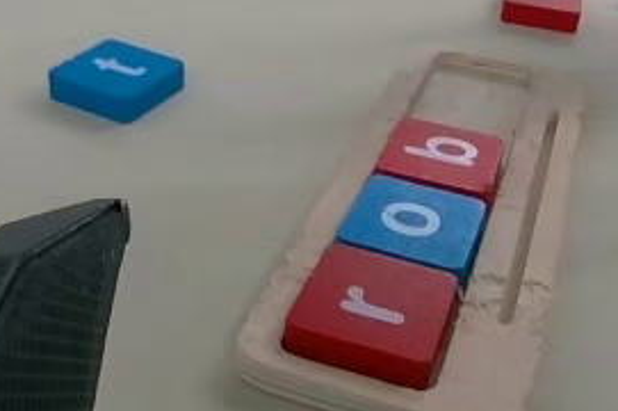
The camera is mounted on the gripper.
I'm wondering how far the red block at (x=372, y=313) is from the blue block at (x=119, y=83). About 136 millimeters.
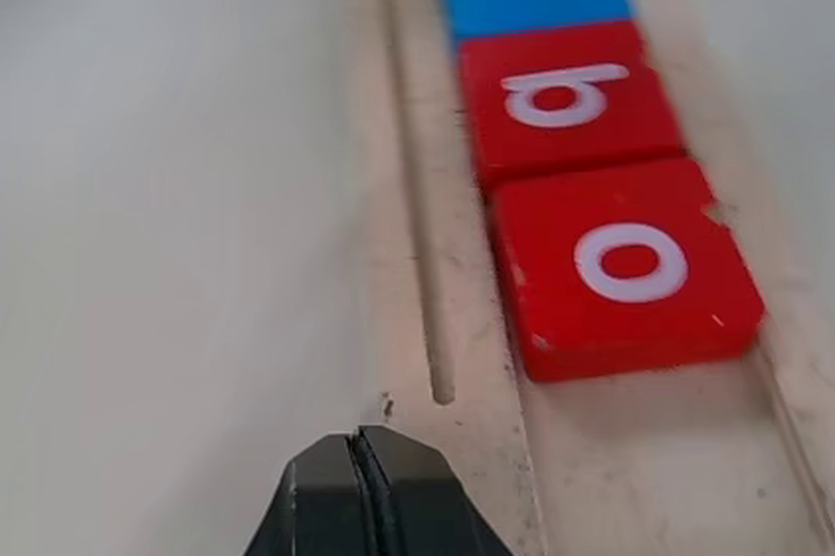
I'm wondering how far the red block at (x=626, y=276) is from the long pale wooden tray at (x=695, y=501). About 32 millimeters.
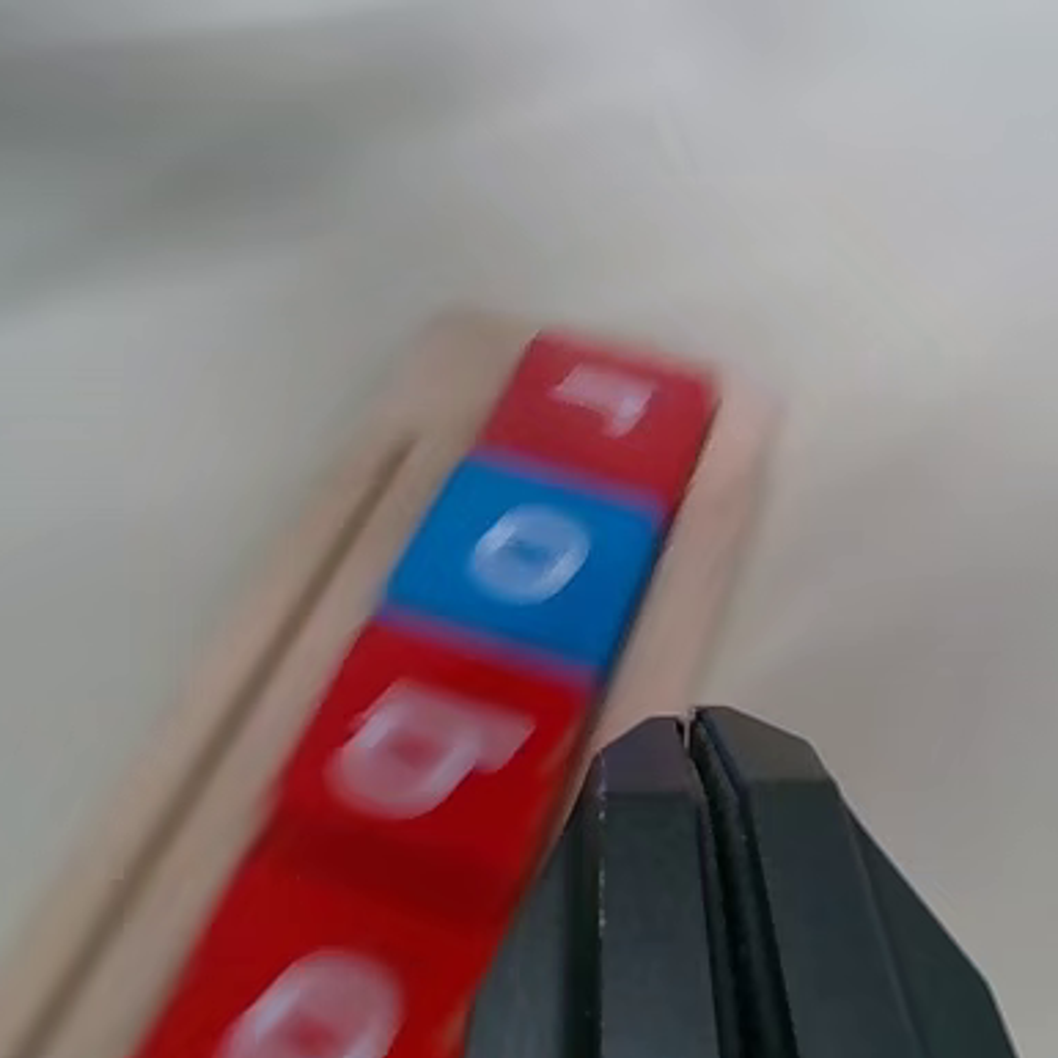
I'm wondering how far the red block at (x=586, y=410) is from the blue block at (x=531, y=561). About 31 millimeters.
